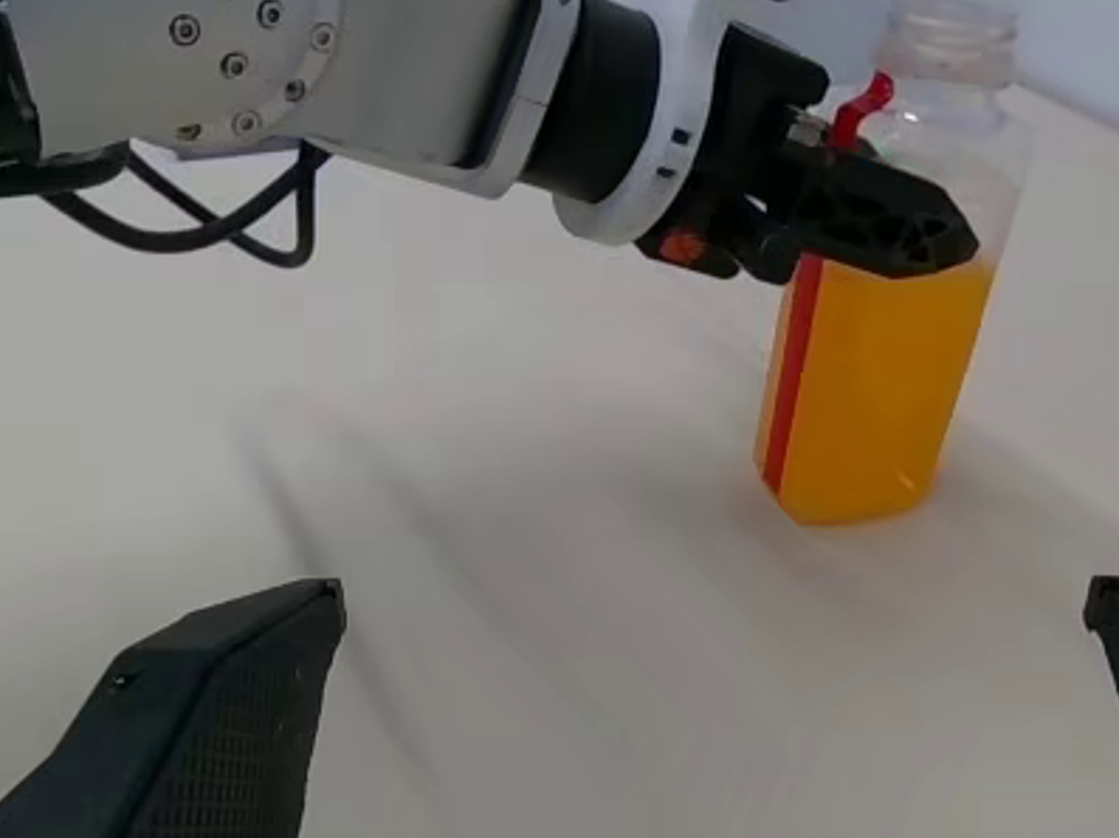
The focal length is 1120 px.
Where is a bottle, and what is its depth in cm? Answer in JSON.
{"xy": [875, 351], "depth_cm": 33.4}
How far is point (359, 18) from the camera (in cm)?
23.1
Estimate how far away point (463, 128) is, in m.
0.259
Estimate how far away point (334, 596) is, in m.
0.103
